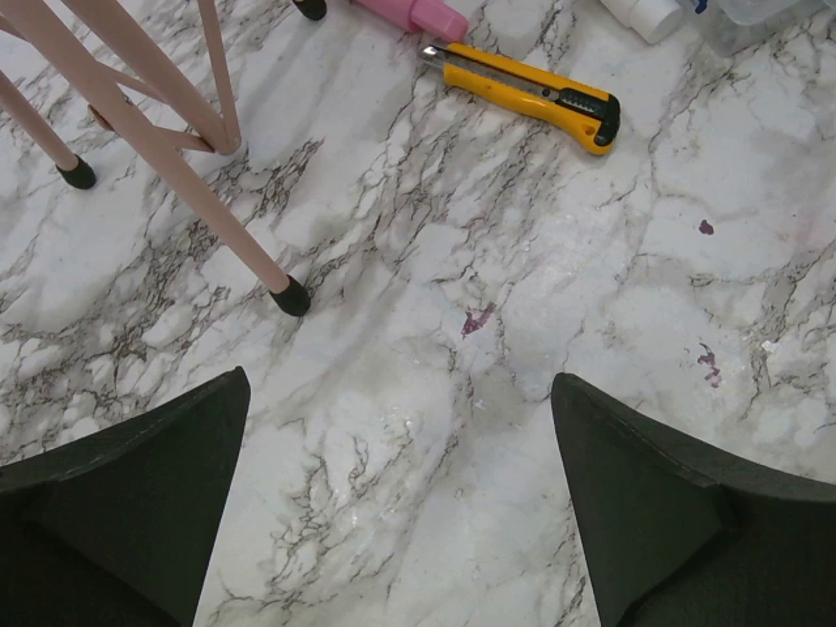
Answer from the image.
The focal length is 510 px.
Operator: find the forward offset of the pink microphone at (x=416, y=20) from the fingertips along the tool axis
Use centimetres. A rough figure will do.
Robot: Approximately 30 centimetres
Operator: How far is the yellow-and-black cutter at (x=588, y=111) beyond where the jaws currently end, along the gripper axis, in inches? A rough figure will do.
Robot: Approximately 9 inches
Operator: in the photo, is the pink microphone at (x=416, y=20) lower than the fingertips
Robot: No
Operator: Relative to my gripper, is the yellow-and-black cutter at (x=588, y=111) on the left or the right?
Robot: Right
